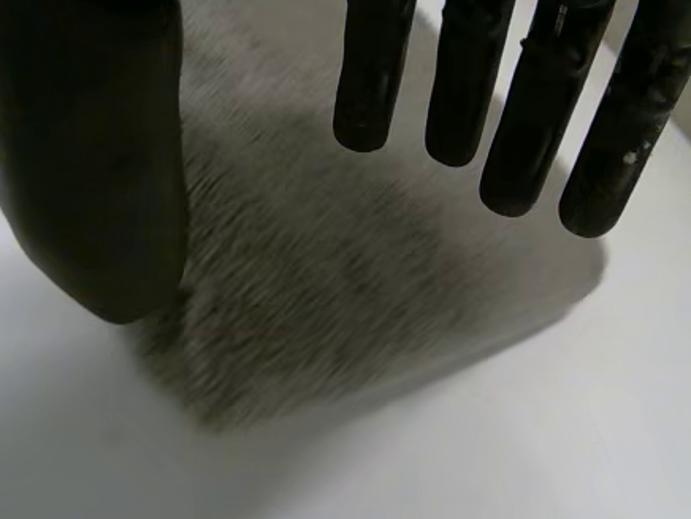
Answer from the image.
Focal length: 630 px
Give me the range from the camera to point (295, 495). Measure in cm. Roughly 15.6 cm
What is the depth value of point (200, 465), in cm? Roughly 14.9 cm
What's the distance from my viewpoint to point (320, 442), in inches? Roughly 6.7 in
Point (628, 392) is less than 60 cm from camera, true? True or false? True
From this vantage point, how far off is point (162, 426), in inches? Roughly 6.0 in
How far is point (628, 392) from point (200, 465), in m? Roughly 0.199 m
